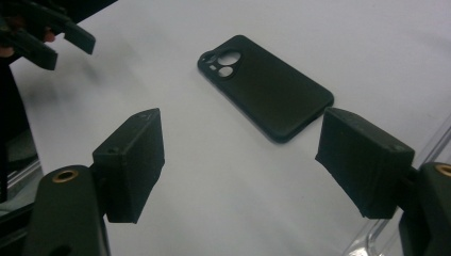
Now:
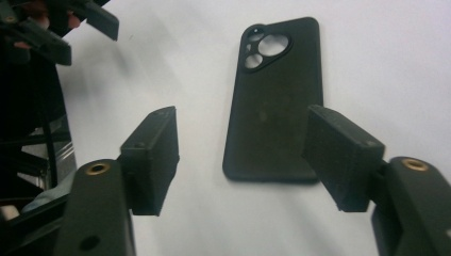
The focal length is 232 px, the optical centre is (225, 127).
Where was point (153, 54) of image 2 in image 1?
[122, 68]
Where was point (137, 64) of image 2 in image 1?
[107, 76]
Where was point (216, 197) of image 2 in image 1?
[181, 173]
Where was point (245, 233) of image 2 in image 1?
[204, 195]
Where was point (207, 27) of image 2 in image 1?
[170, 46]
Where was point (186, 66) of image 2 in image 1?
[153, 77]
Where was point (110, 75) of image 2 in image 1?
[80, 86]
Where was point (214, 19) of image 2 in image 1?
[176, 41]
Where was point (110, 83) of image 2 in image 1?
[80, 93]
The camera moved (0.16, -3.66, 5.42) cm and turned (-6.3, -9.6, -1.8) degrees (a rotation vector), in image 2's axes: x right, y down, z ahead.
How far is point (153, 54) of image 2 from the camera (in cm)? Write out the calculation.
In image 1: (122, 68)
Lens distortion: small
Without the rotation = (122, 68) rotated by (6.3, 9.6, 1.8) degrees = (165, 42)
Parallax in x = 165 - 153 = 12 px
Pixels from centre = 165 - 225 = -60 px
Depth = (focal length * move right - pixels from centre * move ahead) / parallax = (232 * 0.16 - (-60) * 5.42) / 12 = (37.12 - (-325.2)) / 12 = 362.32 / 12 = 30.2 cm
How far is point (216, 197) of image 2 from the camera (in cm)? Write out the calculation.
In image 1: (181, 173)
Lens distortion: small
Without the rotation = (181, 173) rotated by (6.3, 9.6, 1.8) degrees = (220, 146)
Parallax in y = 146 - 197 = -51 px
Pixels from centre = 146 - 127 = 19 px
Depth = (focal length * move down - pixels from centre * move ahead) / parallax = (232 * (-3.66) - 19 * 5.42) / (-51) = (-849.12 - 102.98) / (-51) = -952.1 / (-51) = 18.7 cm
